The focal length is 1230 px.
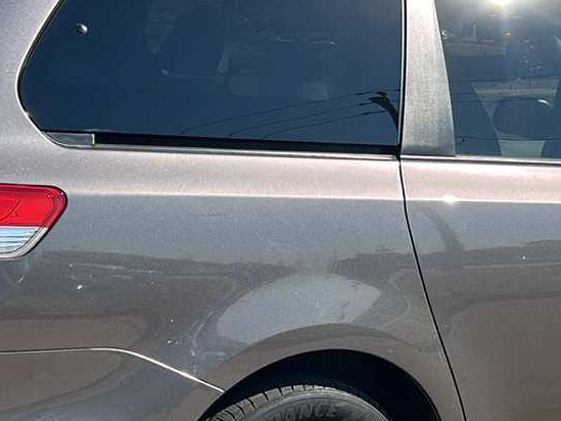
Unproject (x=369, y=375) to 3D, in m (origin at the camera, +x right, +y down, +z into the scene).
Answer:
(0.23, 0.42, 3.11)

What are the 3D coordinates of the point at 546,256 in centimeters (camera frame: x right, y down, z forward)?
(70, 12, 319)

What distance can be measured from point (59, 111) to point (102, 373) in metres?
0.57

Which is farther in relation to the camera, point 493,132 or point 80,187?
point 493,132

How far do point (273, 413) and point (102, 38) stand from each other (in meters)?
0.92

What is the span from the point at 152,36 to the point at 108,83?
16cm

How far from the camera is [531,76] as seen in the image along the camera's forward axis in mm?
3370

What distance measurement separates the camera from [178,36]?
2886 millimetres

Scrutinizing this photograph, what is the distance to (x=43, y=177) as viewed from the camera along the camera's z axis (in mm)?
2623

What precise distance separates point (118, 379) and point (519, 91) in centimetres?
139

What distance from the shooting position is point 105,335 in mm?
2633

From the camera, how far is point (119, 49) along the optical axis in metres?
2.81

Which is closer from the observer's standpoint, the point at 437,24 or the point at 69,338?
the point at 69,338

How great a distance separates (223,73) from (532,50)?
0.96 metres

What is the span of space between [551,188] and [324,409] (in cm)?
89

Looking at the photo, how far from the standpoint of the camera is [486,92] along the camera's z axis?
10.7 ft

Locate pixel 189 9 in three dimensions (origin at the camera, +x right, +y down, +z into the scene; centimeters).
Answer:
(-21, -46, 293)

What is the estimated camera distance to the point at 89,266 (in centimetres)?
262

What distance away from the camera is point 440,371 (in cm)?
305

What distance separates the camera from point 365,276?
9.59 ft

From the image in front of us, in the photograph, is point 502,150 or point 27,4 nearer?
point 27,4
